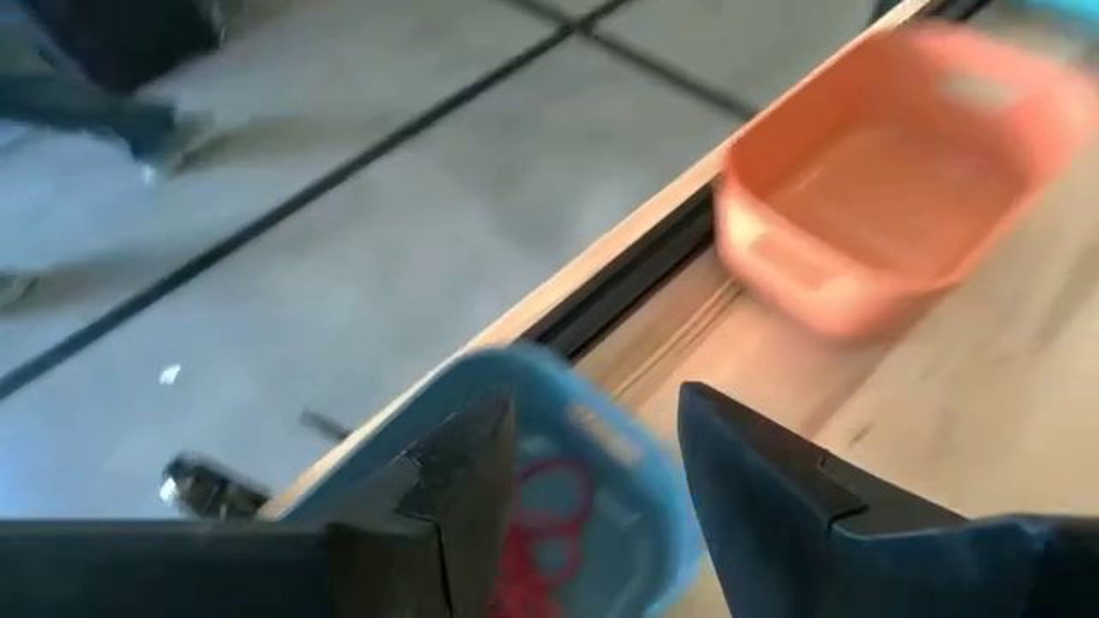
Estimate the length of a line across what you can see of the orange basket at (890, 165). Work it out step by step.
Actual size ~ 16.1 cm
Opposite edges: (765, 295), (1003, 46)
Size in pixels = sqrt((1003 - 765)**2 + (295 - 46)**2) = 344 px
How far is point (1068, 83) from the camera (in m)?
0.239
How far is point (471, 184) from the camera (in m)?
1.563
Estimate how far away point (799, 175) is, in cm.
29.4
